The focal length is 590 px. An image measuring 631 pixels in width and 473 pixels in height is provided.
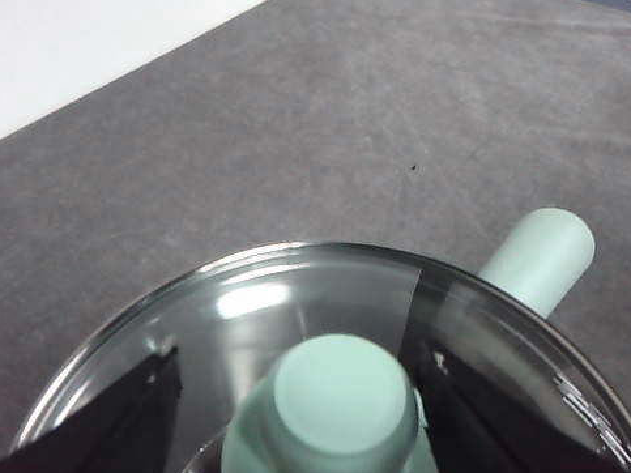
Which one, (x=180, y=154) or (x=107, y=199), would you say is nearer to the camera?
(x=107, y=199)

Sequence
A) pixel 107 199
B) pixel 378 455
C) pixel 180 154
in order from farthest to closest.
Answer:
pixel 180 154, pixel 107 199, pixel 378 455

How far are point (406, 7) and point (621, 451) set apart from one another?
587 mm

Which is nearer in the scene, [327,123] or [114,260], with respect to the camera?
[114,260]

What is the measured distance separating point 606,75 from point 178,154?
0.398m

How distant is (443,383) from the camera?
0.102 m

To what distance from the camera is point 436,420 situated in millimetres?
108

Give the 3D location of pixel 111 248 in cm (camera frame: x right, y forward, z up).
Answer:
(-13.6, 39.4, -0.8)

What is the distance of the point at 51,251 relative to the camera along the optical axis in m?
0.391

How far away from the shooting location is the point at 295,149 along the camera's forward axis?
1.553ft

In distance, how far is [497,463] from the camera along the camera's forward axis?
0.084 m

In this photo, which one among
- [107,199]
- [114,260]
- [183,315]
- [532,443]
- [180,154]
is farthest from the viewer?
[180,154]

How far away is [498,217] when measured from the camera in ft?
1.384

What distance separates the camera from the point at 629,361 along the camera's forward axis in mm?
342

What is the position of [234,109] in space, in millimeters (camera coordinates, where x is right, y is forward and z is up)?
(-71, 512, 111)

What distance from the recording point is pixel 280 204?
0.428 meters

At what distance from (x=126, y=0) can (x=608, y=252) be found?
0.438 m

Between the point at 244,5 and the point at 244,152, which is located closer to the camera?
the point at 244,152

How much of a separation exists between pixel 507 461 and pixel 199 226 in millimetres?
348

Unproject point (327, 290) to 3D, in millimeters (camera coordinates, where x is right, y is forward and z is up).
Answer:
(4, 204, -19)

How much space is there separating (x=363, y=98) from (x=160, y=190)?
0.667 feet

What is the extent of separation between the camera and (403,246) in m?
0.401

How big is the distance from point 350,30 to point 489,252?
322 mm
